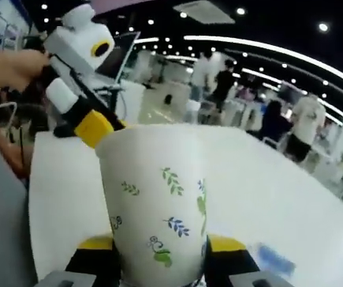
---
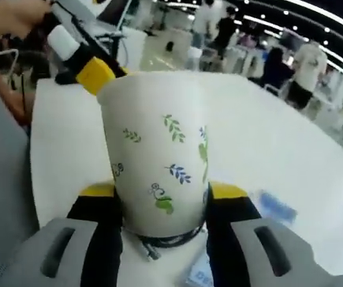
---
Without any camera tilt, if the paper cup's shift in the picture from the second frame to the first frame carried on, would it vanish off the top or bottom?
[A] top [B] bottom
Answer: [B] bottom
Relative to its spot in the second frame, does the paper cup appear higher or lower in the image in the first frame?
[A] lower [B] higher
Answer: [A] lower
